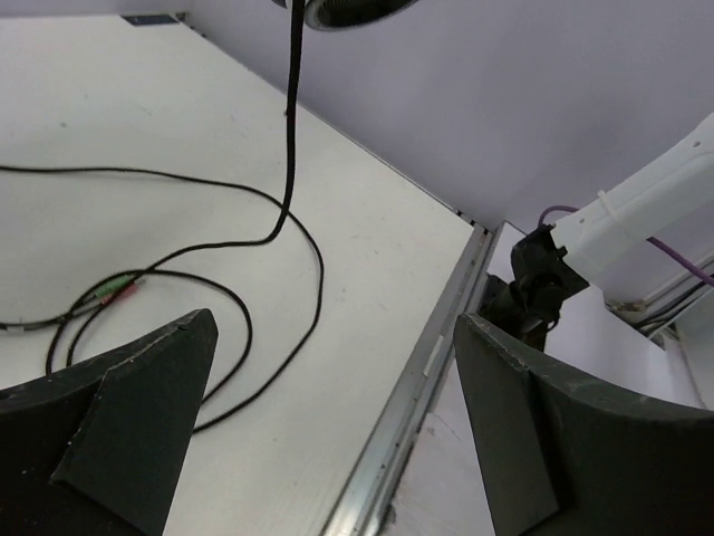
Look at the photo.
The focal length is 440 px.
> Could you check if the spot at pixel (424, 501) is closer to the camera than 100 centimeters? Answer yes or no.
Yes.
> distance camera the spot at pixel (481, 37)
About 68.5 centimeters.
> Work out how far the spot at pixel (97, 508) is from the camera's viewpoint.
About 8.4 centimeters.
